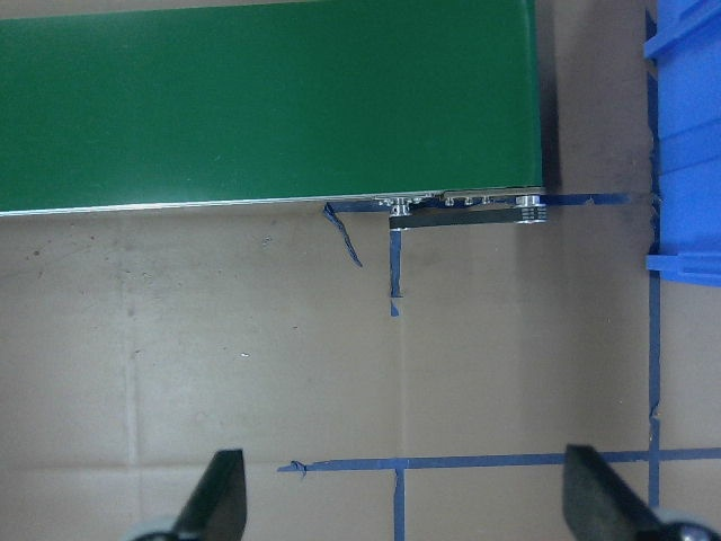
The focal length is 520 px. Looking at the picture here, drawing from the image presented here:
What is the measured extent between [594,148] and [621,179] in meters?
0.04

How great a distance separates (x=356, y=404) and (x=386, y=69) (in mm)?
293

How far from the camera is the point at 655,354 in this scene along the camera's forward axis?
486mm

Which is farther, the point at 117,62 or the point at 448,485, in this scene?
the point at 448,485

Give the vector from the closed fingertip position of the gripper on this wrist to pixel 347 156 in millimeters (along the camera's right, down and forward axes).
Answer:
(-24, -147, 249)

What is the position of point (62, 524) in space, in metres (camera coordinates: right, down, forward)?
(-0.284, 0.240, 0.492)

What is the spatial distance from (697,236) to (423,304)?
0.23 metres

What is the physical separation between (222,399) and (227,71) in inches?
11.31

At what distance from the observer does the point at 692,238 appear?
1.408 feet

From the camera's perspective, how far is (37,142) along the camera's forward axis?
16.20 inches

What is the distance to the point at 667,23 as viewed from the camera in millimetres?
449

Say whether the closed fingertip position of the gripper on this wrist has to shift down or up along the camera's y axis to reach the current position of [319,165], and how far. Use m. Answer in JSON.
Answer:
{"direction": "up", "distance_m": 0.140}

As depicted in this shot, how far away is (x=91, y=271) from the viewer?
0.48 m

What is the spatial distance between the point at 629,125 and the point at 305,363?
1.205 feet

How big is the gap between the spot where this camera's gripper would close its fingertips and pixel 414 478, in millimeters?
359

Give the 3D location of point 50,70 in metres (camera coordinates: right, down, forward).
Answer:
(-0.246, -0.158, 0.411)

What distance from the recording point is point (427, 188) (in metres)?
0.41

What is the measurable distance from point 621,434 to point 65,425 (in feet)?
1.70

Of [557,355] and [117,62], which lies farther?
[557,355]

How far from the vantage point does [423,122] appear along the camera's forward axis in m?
0.41

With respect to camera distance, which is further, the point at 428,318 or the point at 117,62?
the point at 428,318

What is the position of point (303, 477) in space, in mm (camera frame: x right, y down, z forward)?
(-55, 193, 490)

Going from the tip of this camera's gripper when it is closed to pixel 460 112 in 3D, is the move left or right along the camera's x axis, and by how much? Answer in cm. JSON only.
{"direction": "right", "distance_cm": 6.4}

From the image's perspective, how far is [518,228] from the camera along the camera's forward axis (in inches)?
18.91

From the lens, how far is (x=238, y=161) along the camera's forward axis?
0.41 metres
